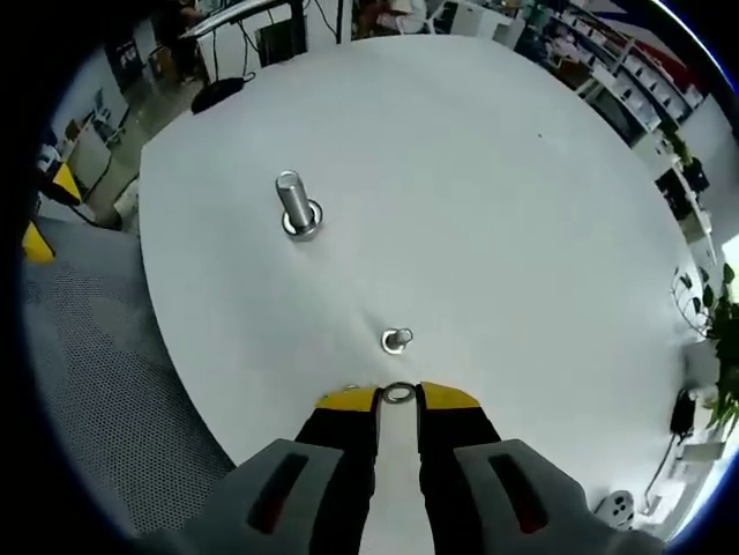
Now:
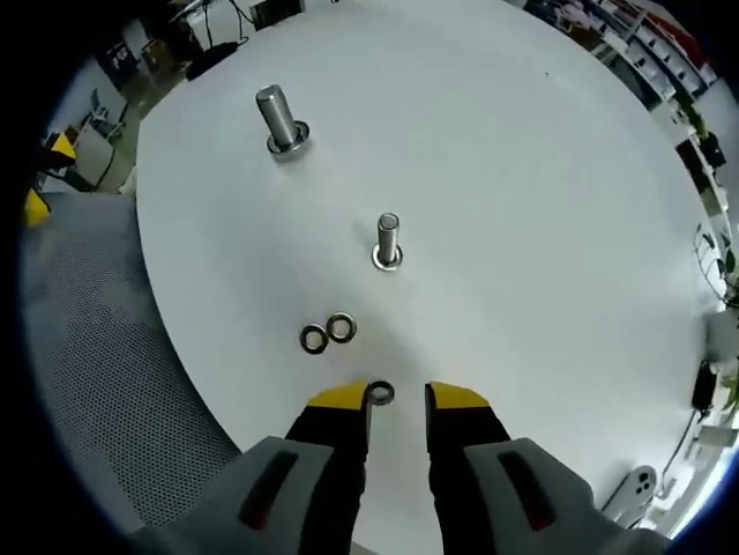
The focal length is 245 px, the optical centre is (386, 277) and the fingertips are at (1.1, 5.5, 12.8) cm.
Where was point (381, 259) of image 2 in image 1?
[389, 345]
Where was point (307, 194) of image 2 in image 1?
[321, 278]
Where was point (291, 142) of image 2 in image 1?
[306, 225]
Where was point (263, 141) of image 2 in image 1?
[277, 216]
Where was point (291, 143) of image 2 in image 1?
[306, 226]
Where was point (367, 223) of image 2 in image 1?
[376, 311]
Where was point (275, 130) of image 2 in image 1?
[292, 214]
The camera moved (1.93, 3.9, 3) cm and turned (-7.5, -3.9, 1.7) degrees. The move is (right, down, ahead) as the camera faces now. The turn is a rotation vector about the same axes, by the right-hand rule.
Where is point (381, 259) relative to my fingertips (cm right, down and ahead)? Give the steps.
In image 1: (389, 345)
Lens distortion: small
Without the rotation = (389, 345) rotated by (7.5, 3.9, -1.7) degrees = (407, 311)
Parallax in y = 311 - 259 = 52 px
Pixels from centre = 311 - 277 = 34 px
Depth = (focal length * move down - pixels from centre * move ahead) / parallax = (245 * 3.9 - 34 * 3) / 52 = (955.5 - 102) / 52 = 853.5 / 52 = 16.4 cm
Right of the camera = (x - centre x) * depth / focal length = (381 - 386) * 16.4 / 245 = -0.3 cm
Down from the camera = (y - centre y) * depth / focal length = (259 - 277) * 16.4 / 245 = -1.2 cm
From the fingertips = (right, down, depth) - fingertips = (-0.3, -1.2, 16.4) - (1.1, 5.5, 12.8) = (-1.4, -6.7, 3.6) cm
Between the fingers? no
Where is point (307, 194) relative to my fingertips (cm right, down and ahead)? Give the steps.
In image 1: (321, 278)
Lens distortion: too large to triangulate
Depth ≈ 17.2 cm
Right of the camera ≈ -6.0 cm
Down from the camera ≈ -6.3 cm
From the fingertips = (right, down, depth) - fingertips = (-6.0, -6.3, 17.2) - (1.1, 5.5, 12.8) = (-7.1, -11.8, 4.4) cm
Between the fingers? no
